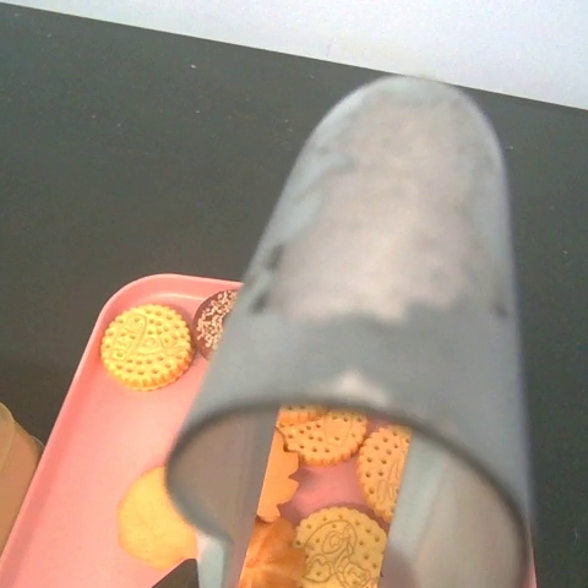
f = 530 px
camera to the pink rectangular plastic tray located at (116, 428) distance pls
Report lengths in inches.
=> 10.2 in
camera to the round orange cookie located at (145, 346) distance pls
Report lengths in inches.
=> 10.8 in
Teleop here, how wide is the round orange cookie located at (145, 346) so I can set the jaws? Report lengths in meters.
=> 0.045 m
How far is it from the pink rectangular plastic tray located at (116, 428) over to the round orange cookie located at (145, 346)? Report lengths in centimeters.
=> 4.3 cm
